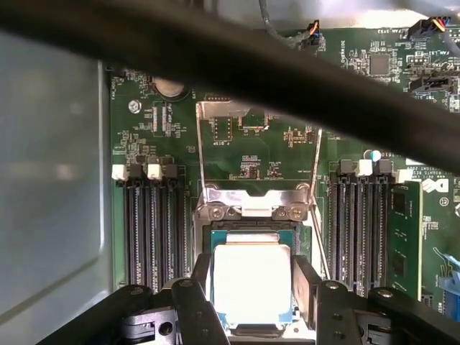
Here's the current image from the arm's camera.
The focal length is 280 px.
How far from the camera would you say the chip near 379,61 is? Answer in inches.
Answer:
Roughly 6.4 in.
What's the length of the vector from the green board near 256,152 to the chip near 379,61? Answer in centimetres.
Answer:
8.9 cm or so.
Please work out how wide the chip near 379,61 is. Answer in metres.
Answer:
About 0.011 m, judging by the image.
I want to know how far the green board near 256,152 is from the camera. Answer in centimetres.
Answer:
Somewhere near 17.0 cm.
